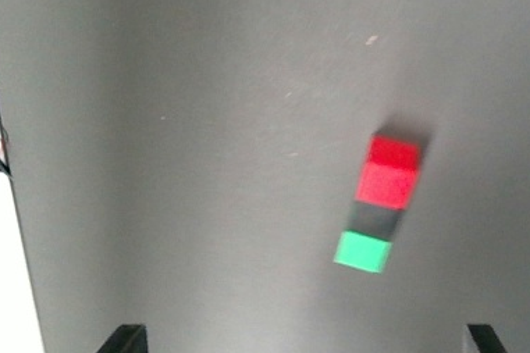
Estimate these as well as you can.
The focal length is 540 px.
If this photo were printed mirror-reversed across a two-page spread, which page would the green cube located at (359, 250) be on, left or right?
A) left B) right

A

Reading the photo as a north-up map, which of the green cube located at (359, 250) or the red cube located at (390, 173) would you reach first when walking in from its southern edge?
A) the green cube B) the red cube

A

